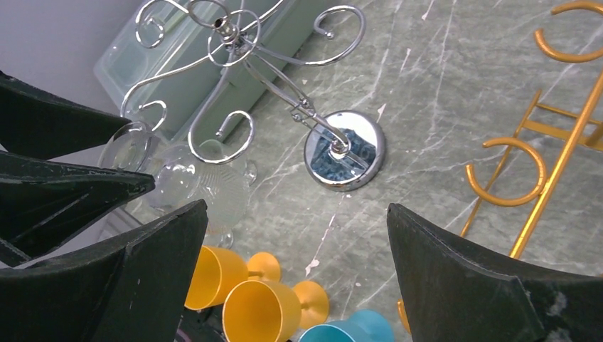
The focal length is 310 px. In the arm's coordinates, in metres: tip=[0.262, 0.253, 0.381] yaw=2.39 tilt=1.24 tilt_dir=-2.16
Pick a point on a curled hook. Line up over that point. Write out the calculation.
Curled hook: at (559, 56)
Going straight down, the gripper lands at: (410, 254)
Gap right in the picture ≈ 0.128 m
Gap up in the picture ≈ 0.073 m
Picture right, in the arm's axes = (cos(yaw), sin(yaw)) = (cos(2.39), sin(2.39)) = (-0.731, 0.683)
Picture up, in the arm's axes = (-sin(yaw), cos(yaw)) = (-0.683, -0.731)
Move = gap right · picture right + gap up · picture up = 0.128 · (-0.731, 0.683) + 0.073 · (-0.683, -0.731) = (-0.143, 0.034) m
Target = tip + move = (0.262, 0.253) + (-0.143, 0.034) = (0.119, 0.287) m
Length of the move = √((-0.143)² + 0.034²) = 0.147 m
Lined up before the move (within 0.02 m)? 0.147 ≥ 0.02, so no
